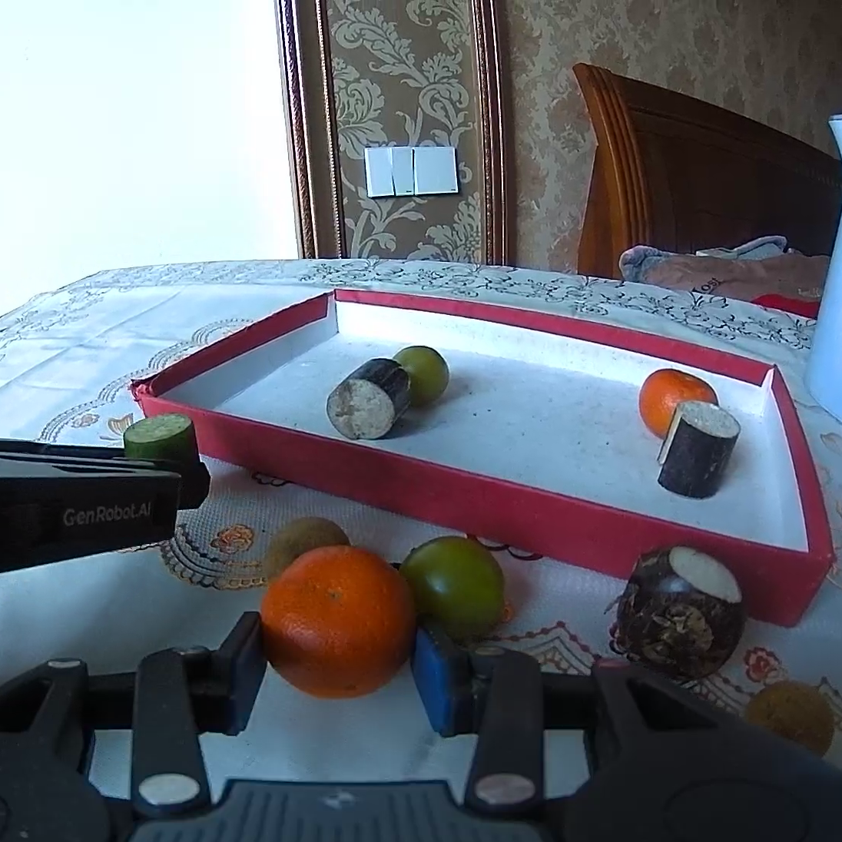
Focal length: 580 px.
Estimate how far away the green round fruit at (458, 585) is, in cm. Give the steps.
Physical size ~ 3.3 cm
Edges: (437, 538), (480, 635)
Apparent size = sqrt((480 - 437)**2 + (635 - 538)**2) = 106 px
Depth = focal length * physical size / apparent size = 580 * 3.3 / 106 = 18.1 cm
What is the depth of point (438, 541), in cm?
17.9
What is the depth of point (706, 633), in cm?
13.4
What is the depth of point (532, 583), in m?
0.195
